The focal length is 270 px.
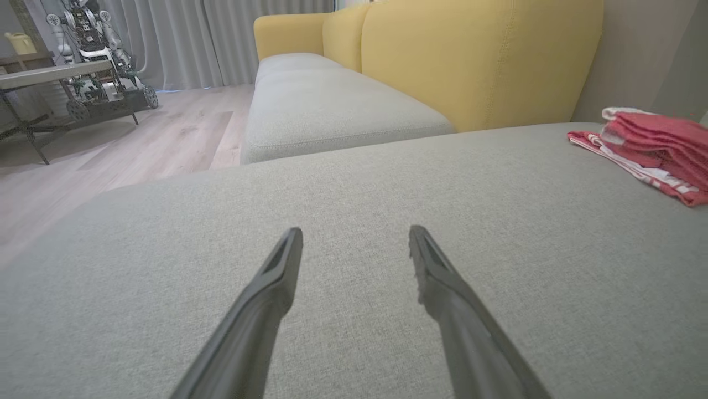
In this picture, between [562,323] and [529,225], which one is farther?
[529,225]

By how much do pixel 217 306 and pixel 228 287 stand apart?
0.055 feet

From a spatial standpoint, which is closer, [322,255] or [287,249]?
[287,249]

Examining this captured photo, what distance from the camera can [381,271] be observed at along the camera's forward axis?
228mm

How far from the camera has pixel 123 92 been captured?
7.453 feet

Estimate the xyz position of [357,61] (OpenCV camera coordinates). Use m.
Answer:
(0.029, -0.800, 1.641)

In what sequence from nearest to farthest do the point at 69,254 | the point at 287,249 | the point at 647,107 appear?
the point at 287,249
the point at 69,254
the point at 647,107

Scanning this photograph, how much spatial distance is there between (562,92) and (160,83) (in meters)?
4.078

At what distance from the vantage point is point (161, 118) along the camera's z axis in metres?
2.201

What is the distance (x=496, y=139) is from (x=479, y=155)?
0.300 ft

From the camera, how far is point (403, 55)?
3.434ft

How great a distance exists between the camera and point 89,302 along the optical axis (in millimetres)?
217

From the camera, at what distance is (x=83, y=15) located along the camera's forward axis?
1966 mm

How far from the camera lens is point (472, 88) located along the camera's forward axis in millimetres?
702

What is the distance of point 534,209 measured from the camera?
0.946 feet

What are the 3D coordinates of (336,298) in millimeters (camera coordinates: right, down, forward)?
(-13, 82, 210)

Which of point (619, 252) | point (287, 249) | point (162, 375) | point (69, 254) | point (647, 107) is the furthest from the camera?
point (647, 107)

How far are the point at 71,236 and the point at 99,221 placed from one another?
3.2 cm

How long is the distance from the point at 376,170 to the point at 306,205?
116 mm

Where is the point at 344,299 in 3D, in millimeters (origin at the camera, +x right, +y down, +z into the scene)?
(-6, 82, 209)

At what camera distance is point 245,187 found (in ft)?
1.200

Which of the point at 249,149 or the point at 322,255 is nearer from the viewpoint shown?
the point at 322,255

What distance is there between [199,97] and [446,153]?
124.38 inches
